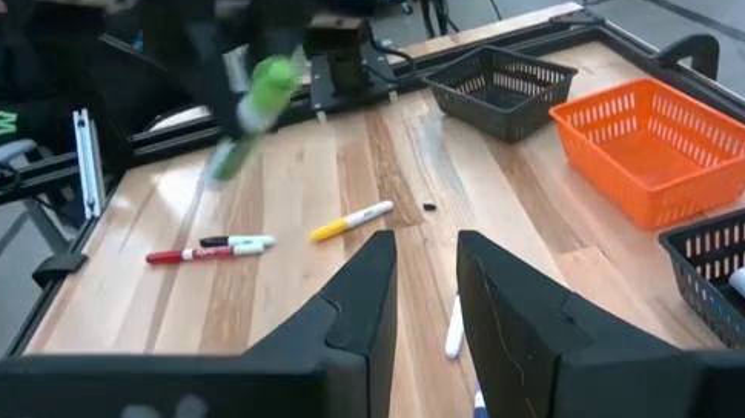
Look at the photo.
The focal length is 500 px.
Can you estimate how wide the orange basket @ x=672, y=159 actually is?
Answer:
169 mm
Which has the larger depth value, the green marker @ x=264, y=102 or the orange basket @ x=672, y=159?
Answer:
the orange basket
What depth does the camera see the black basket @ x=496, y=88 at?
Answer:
664 mm
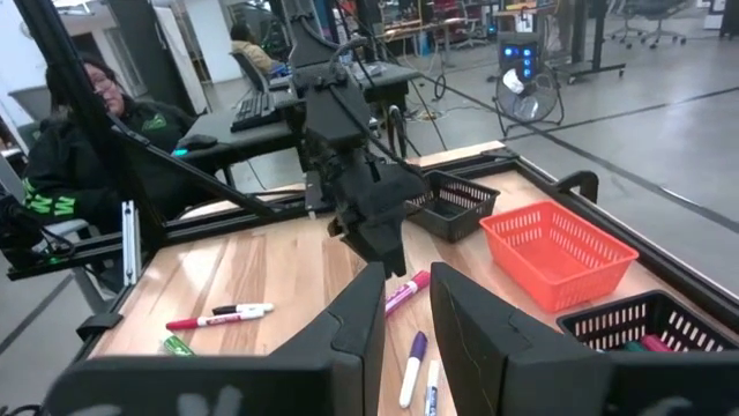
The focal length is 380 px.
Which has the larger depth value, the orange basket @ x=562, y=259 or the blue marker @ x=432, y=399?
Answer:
the orange basket
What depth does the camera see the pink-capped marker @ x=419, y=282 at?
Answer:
491 mm
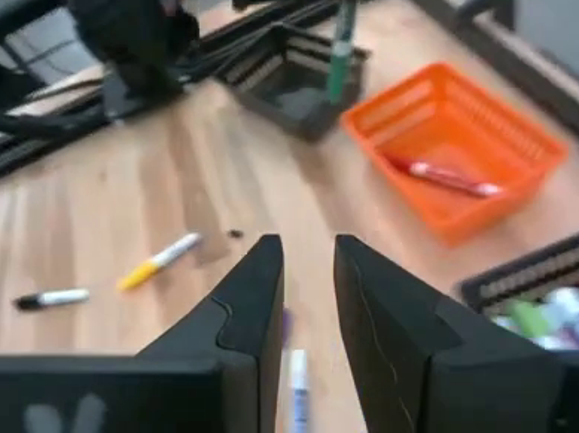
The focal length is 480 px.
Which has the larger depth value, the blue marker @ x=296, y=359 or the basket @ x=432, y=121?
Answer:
the basket
